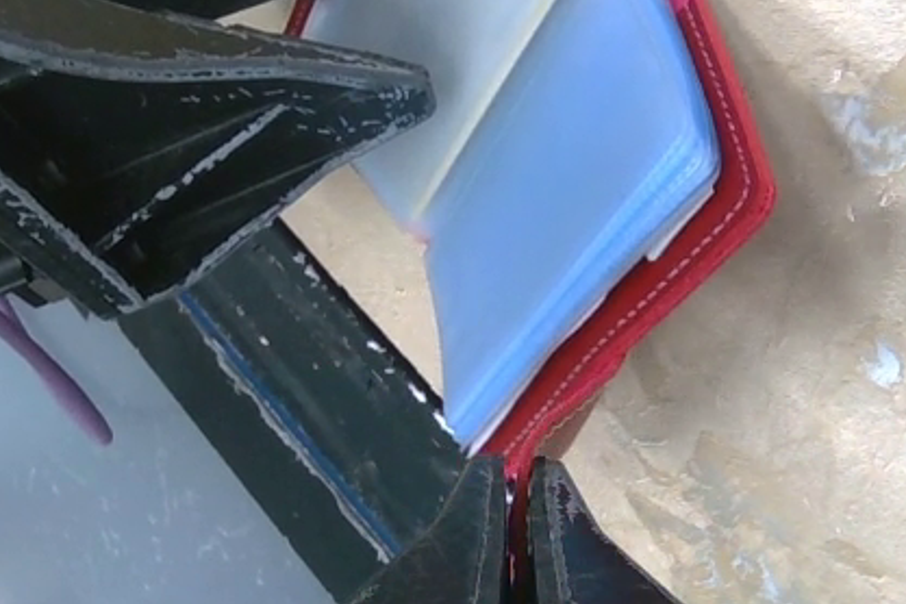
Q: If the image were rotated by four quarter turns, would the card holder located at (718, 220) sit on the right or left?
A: right
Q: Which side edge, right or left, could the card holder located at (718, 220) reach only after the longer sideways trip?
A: left
